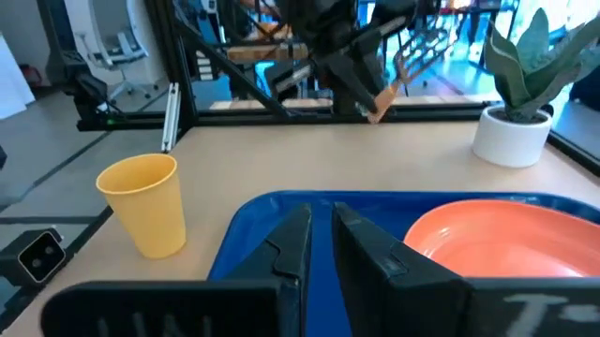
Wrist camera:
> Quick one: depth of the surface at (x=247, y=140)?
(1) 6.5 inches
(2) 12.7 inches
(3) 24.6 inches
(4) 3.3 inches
(3) 24.6 inches
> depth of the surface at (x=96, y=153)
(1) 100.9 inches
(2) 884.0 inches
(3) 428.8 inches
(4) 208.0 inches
(1) 100.9 inches
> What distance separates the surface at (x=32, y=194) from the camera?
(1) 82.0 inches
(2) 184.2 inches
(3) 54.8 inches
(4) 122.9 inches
(1) 82.0 inches
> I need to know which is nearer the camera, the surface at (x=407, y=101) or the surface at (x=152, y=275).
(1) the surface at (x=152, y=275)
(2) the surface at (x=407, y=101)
(1) the surface at (x=152, y=275)
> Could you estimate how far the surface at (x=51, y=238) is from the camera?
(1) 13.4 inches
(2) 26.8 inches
(1) 13.4 inches
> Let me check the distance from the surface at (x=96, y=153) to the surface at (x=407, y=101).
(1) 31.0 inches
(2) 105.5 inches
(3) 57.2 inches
(2) 105.5 inches
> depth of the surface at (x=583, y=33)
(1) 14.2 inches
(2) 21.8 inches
(1) 14.2 inches
